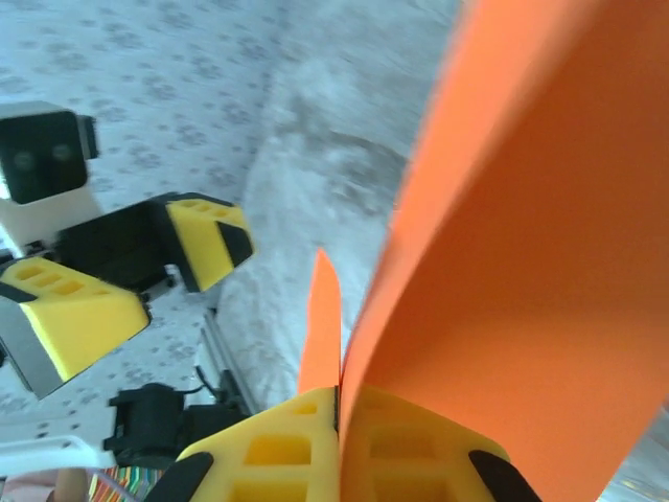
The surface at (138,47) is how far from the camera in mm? 638 mm
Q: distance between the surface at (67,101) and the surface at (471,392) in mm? 713 mm
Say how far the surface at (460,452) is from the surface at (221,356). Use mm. 660 mm
